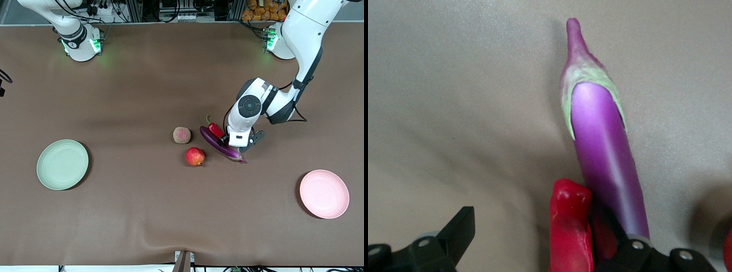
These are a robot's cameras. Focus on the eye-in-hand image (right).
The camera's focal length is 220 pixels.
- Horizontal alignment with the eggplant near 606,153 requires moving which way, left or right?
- right
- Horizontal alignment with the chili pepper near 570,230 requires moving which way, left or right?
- right
